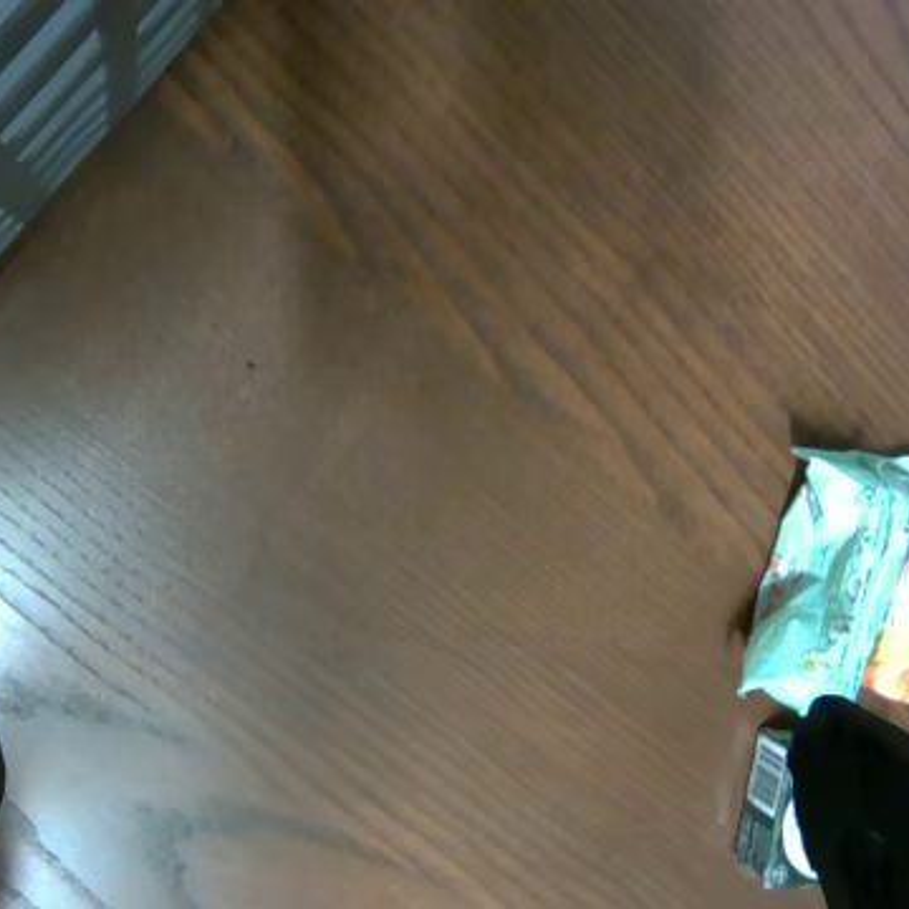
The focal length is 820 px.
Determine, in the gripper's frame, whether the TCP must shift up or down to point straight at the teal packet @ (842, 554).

down

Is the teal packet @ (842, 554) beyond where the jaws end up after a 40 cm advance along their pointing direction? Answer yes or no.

no

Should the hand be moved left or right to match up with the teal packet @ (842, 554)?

right

